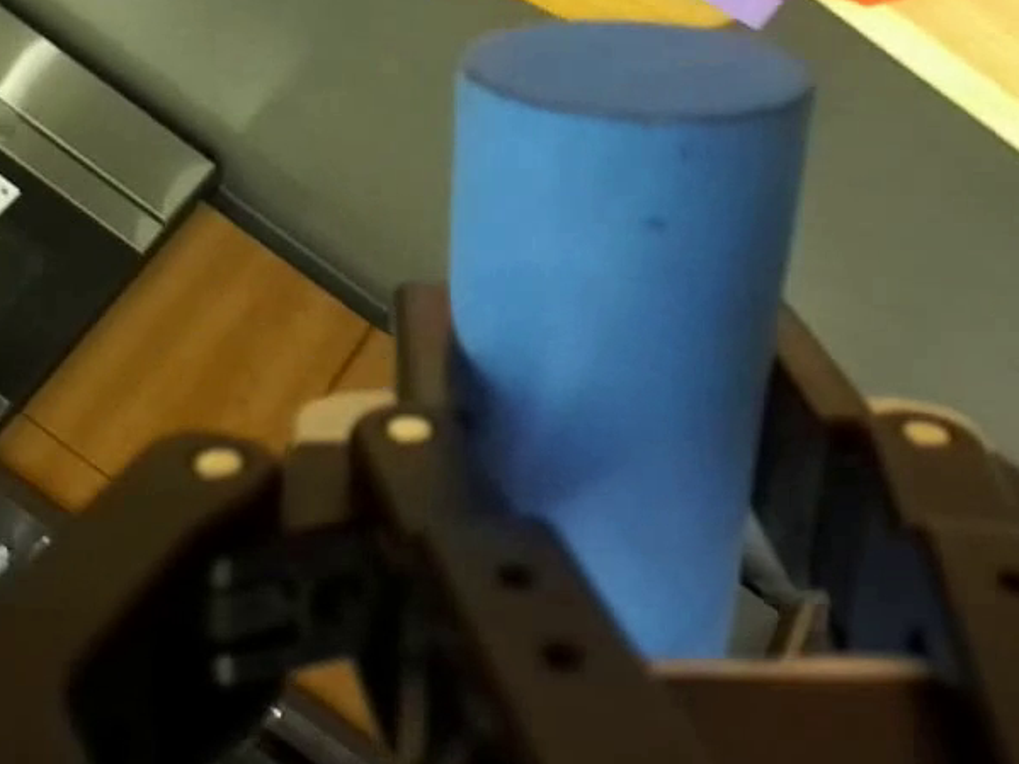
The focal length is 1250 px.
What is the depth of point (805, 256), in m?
2.01
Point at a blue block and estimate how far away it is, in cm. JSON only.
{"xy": [630, 305], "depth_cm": 13.0}
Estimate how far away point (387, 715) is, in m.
0.11
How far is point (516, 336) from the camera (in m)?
0.14
